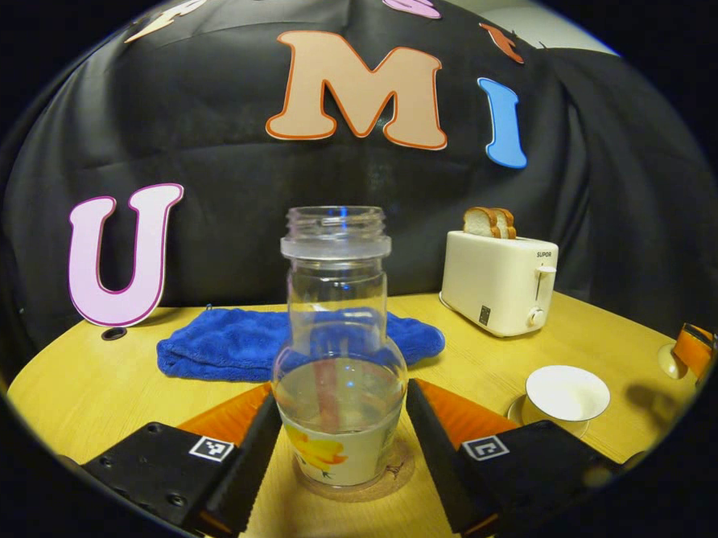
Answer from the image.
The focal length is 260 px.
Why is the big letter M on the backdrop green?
The letter M isn't green; it's a peach colour with an orange edge.
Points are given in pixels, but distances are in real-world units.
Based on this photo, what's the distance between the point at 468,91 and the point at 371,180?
400 millimetres
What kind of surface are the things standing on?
A light wooden table
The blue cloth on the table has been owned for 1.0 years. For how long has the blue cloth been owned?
1.0 years
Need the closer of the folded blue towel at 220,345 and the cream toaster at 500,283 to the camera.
the folded blue towel
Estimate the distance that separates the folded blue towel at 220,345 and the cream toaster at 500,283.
362 millimetres
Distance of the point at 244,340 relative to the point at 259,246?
267 millimetres
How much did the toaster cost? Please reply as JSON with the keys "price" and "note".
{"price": null, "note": "The photo doesn't show what the toaster cost."}
